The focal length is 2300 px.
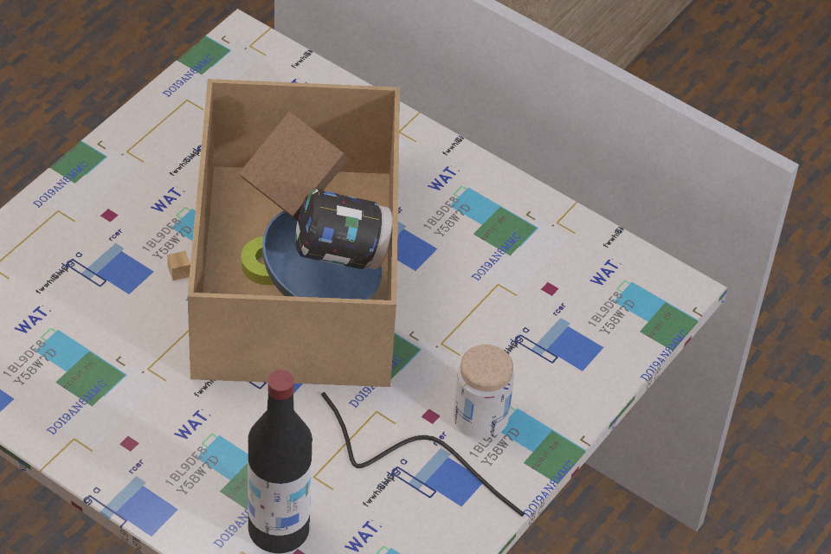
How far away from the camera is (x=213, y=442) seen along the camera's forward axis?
9.597 ft

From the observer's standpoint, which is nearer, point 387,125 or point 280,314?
point 280,314

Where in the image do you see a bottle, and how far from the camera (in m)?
[279,471], 2.690 m

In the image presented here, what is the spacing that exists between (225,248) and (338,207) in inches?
10.34

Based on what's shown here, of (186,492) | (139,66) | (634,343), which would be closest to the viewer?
(186,492)

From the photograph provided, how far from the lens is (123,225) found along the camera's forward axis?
3.150 metres

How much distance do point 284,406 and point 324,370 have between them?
1.118 ft

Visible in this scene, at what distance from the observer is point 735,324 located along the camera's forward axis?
10.970ft

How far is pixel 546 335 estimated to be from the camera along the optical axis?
120.72 inches

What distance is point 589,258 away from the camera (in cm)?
315.7

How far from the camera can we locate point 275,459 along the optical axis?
8.784ft

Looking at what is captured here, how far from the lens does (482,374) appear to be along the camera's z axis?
2875 mm

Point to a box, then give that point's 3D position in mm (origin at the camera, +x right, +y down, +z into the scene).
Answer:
(293, 164), at (-160, -147, 3005)

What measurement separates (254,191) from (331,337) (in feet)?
1.186

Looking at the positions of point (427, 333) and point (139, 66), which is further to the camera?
point (139, 66)

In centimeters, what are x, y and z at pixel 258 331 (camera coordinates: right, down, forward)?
(-19.9, 7.0, 291.1)

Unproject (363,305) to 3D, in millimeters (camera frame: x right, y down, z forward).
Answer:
(-65, 35, 2868)

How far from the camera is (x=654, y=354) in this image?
3.055 meters

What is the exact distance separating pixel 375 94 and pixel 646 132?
1.276 feet
